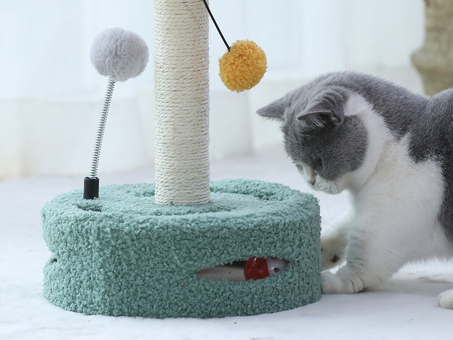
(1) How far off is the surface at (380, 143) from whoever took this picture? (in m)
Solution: 1.34m
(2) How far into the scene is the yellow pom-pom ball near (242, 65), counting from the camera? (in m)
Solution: 1.31m
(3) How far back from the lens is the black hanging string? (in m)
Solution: 1.32m
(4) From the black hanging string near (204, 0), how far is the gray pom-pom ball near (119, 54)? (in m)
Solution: 0.12m
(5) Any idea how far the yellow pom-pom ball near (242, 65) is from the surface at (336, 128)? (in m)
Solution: 0.13m
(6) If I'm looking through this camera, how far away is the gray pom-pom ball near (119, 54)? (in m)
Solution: 1.32m
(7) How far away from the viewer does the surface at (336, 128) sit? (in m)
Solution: 1.32m
